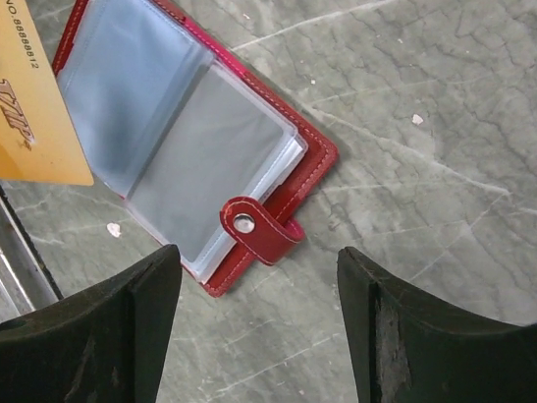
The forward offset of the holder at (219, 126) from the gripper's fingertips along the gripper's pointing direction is 63 millimeters.
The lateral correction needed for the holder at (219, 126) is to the left.
